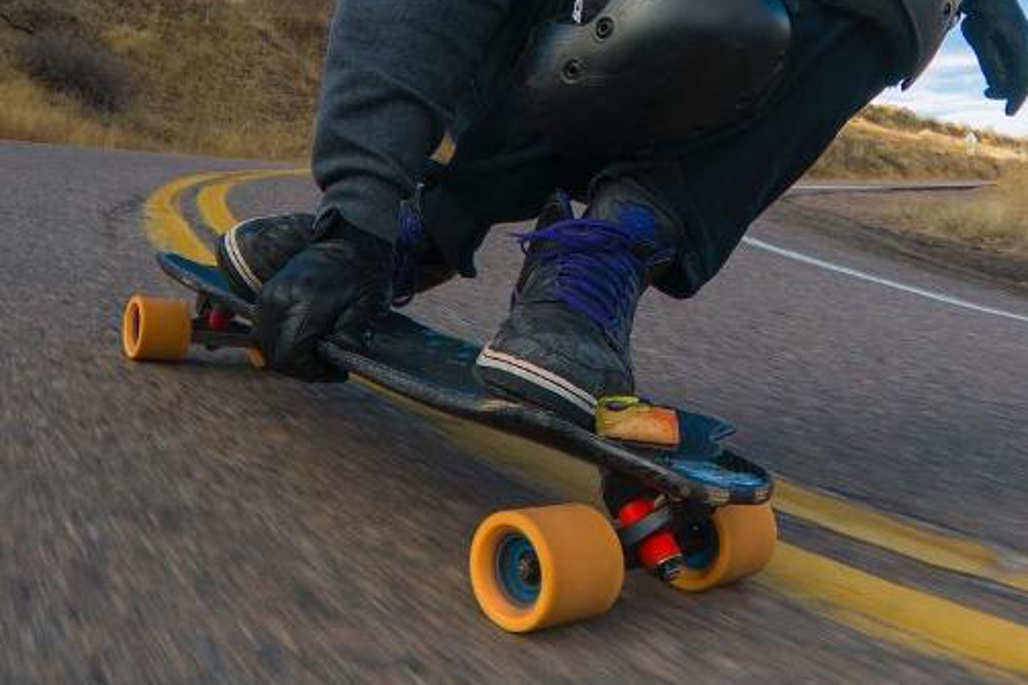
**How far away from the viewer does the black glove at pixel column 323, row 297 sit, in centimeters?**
157 cm.

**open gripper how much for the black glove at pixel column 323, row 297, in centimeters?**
9 cm.

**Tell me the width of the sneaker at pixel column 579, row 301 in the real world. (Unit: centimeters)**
10 cm.

